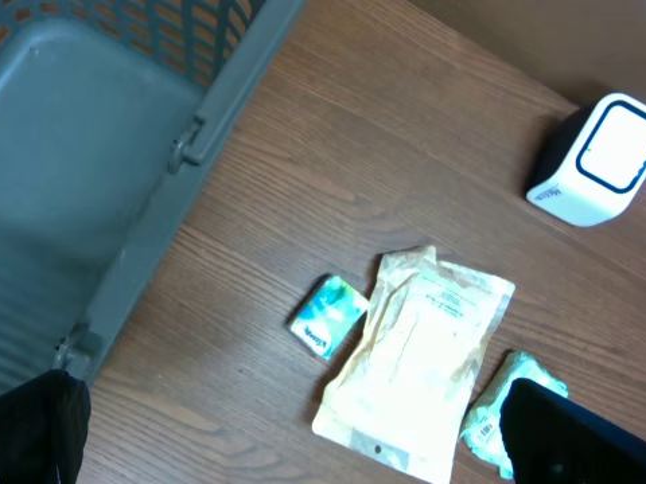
> Would the spot at pixel (495, 73) be farther from the viewpoint than the spot at pixel (419, 326)?
Yep.
> What's the spatial distance between the spot at pixel (365, 145) and the spot at pixel (495, 73)?
The distance is about 0.200 m.
> please estimate depth for the spot at pixel (435, 398)
Approximately 0.449 m.
